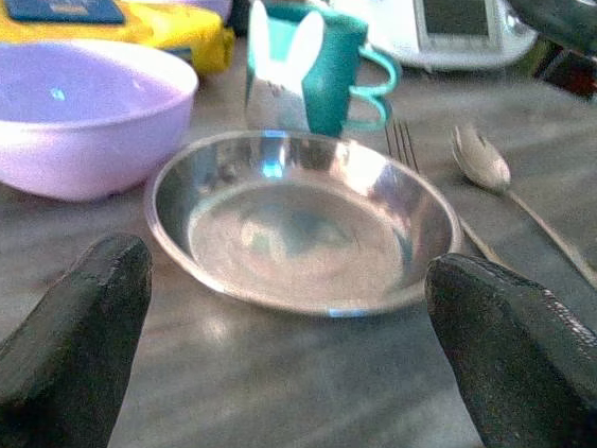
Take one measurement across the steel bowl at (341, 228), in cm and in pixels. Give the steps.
True span ≈ 15.1 cm
Endpoints: (145, 197), (459, 248)
Apparent span = √((459 − 145)² + (248 − 197)²) = 318 px
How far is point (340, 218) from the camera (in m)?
0.252
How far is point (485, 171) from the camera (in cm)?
31.1
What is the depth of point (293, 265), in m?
0.220
